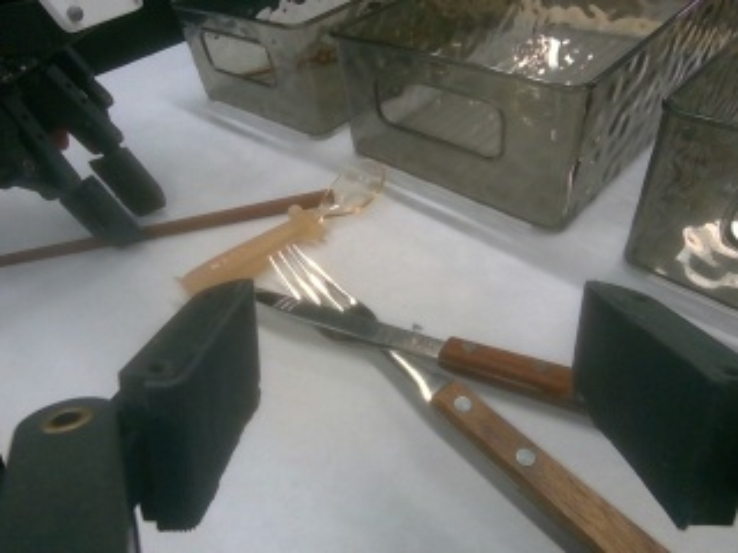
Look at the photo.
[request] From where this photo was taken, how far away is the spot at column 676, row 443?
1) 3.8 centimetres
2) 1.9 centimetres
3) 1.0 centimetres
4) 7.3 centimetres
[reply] 4
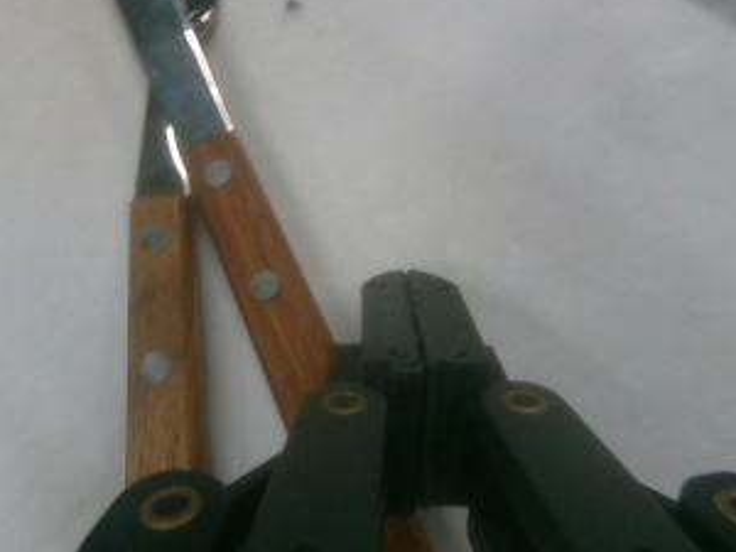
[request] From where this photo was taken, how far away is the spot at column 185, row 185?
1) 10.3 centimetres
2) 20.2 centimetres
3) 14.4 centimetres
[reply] 1
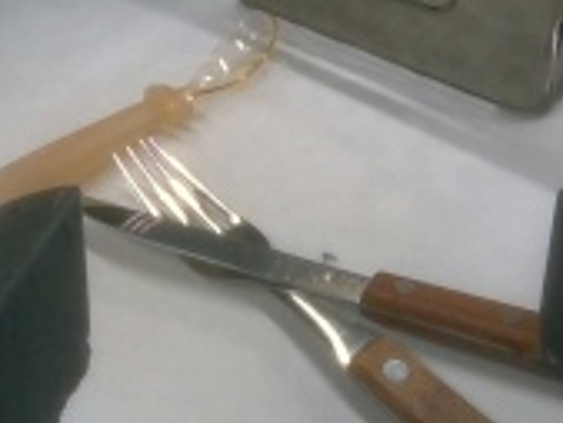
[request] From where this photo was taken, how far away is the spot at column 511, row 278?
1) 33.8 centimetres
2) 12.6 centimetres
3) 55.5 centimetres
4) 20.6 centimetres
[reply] 4
